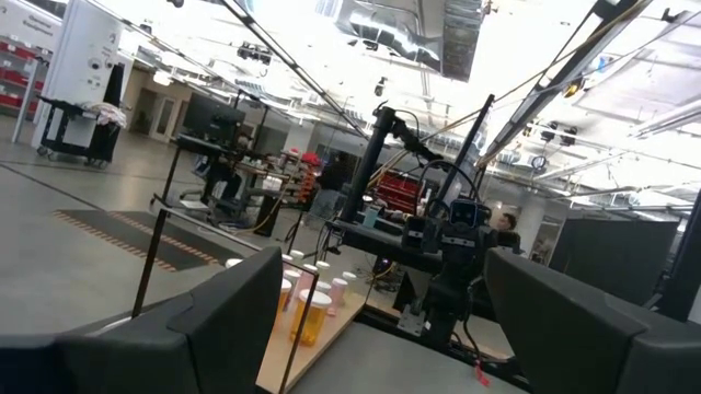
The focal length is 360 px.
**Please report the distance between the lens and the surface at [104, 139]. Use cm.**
375.3 centimeters

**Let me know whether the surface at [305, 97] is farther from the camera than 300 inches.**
no

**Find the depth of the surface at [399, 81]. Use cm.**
435.5 centimeters

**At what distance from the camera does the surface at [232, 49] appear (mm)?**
4347 millimeters

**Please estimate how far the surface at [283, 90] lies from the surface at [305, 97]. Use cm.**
29.4 centimeters

